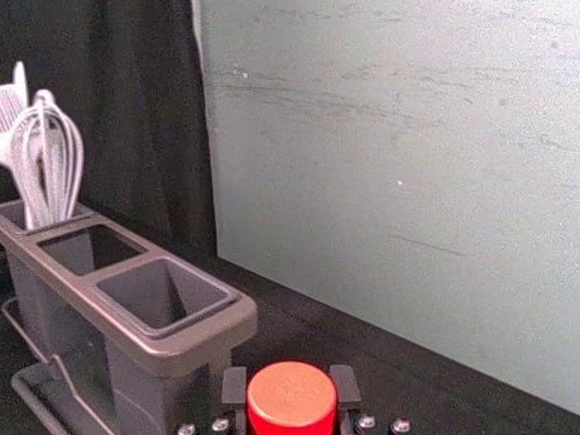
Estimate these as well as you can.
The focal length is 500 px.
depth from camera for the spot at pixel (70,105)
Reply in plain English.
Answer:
The distance between the lens and the spot at pixel (70,105) is 0.88 m.
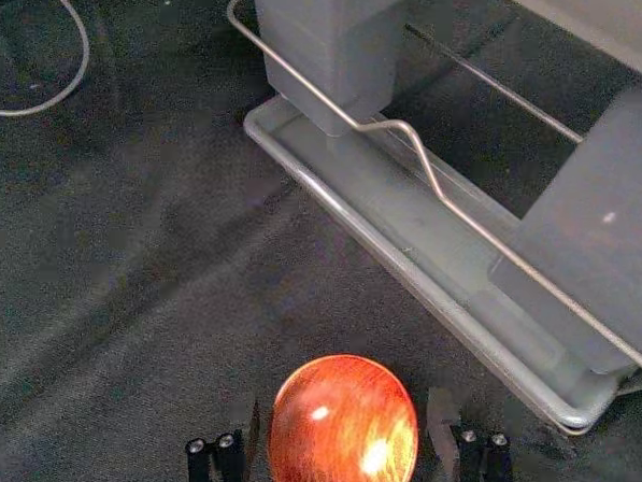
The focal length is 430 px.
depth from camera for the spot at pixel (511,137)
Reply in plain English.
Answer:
The distance between the lens and the spot at pixel (511,137) is 0.28 m.
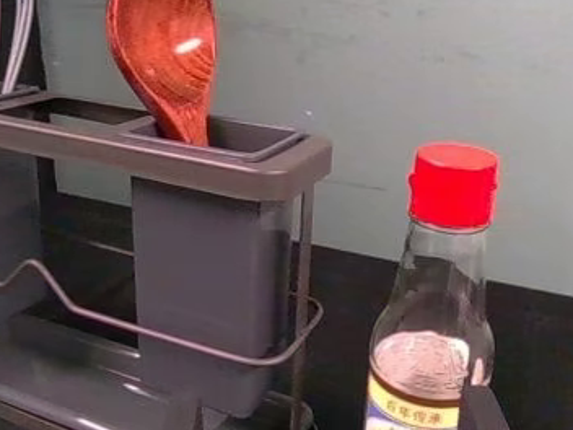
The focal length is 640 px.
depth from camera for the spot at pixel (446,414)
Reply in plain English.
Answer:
The distance between the lens and the spot at pixel (446,414) is 0.22 m.
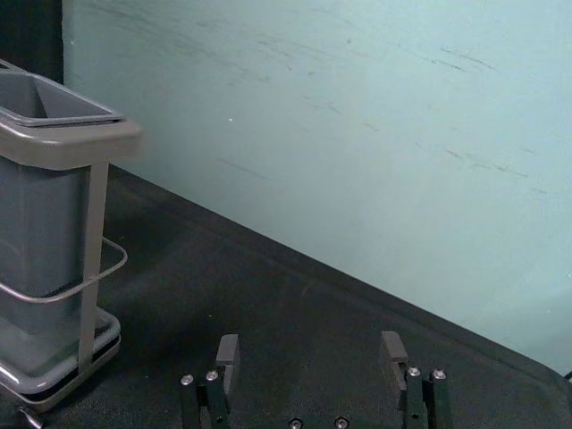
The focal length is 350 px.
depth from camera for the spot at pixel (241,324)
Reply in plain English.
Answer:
The distance between the lens and the spot at pixel (241,324) is 0.30 m.
